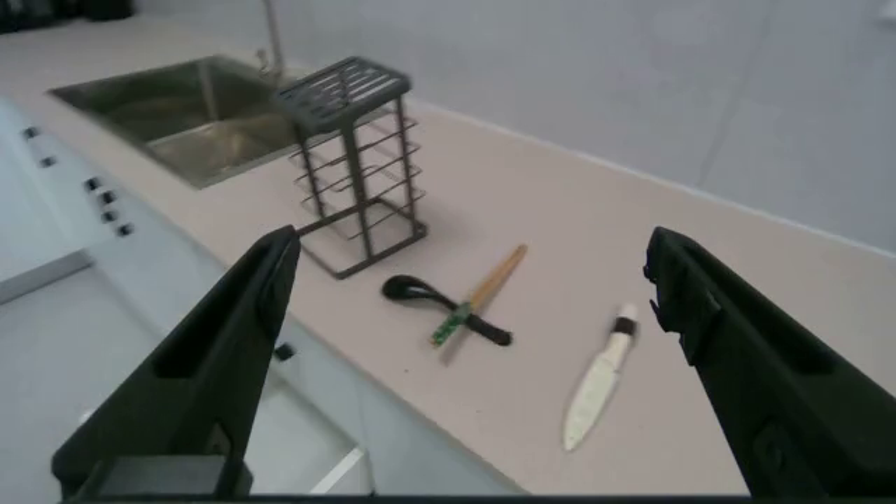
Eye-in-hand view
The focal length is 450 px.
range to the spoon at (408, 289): 52 centimeters
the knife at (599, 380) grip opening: 3 centimeters
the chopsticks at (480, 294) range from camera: 53 centimeters
